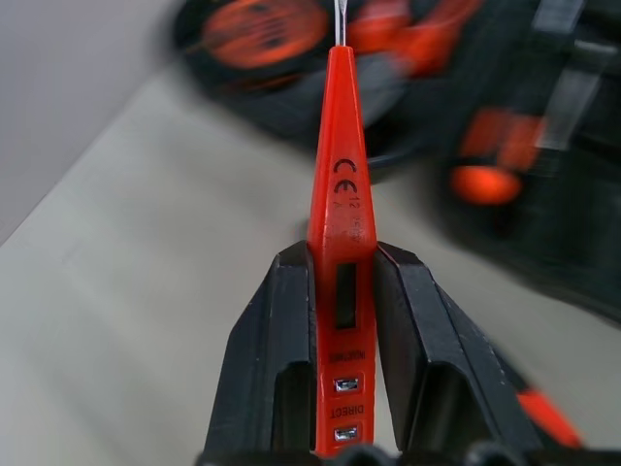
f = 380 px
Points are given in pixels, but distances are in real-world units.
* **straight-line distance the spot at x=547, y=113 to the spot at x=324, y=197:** 14.3 cm
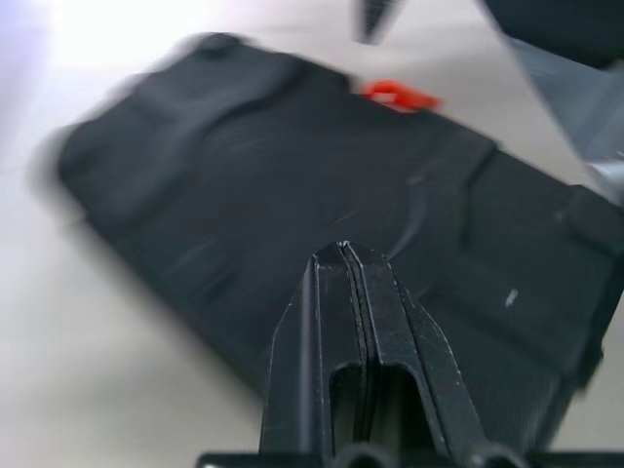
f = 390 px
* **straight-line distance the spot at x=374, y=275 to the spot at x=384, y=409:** 2.4 cm
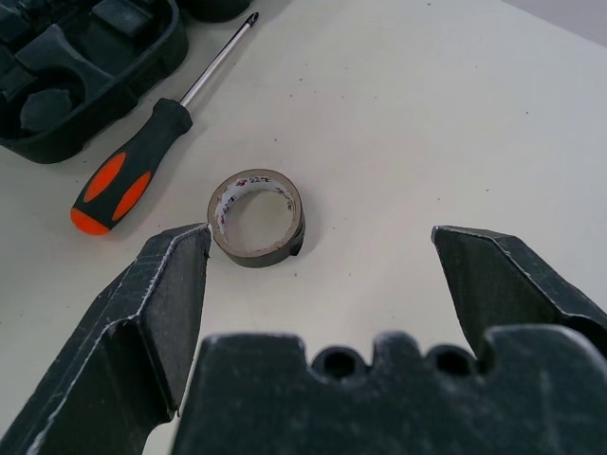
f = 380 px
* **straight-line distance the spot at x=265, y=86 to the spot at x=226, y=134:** 4.4 cm
